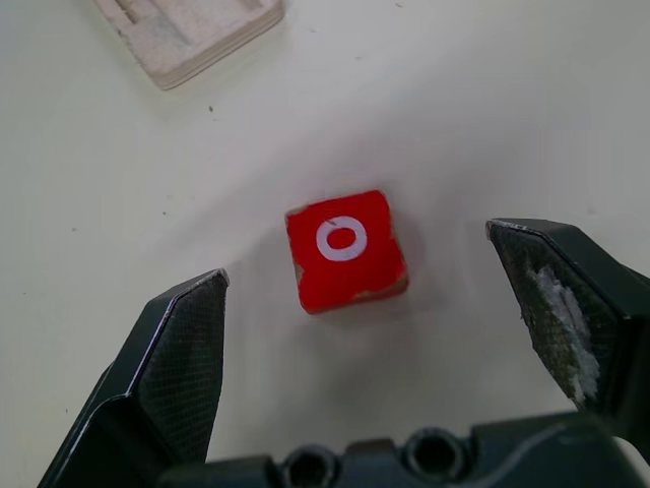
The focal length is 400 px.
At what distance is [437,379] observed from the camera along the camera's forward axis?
0.107m

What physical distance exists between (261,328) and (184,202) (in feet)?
0.159

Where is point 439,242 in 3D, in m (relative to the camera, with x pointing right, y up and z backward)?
(0.036, 0.000, -0.120)

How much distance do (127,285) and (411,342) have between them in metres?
0.085

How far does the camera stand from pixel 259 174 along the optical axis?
13.1cm

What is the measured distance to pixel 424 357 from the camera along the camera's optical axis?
109 millimetres

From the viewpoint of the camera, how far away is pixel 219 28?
14.8 centimetres

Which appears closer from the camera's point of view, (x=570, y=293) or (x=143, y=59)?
(x=570, y=293)

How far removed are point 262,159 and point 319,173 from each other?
0.78 inches

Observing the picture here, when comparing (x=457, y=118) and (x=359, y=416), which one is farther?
(x=457, y=118)

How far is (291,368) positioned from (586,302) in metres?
0.073

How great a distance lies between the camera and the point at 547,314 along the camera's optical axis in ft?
0.255

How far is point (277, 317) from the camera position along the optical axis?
4.53 inches

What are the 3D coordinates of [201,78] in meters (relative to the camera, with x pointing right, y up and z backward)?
(-0.042, 0.059, -0.143)

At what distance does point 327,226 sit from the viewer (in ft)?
0.356

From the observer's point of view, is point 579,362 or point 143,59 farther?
point 143,59

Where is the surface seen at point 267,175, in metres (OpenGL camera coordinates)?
(-0.017, 0.022, -0.131)

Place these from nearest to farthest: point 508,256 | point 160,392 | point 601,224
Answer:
point 160,392 → point 508,256 → point 601,224

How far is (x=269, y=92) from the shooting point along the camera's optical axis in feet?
0.462

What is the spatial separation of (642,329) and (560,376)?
0.022 meters

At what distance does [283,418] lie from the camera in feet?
0.345

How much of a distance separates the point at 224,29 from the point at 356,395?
13.5 centimetres

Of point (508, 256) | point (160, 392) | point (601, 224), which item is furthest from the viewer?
point (601, 224)
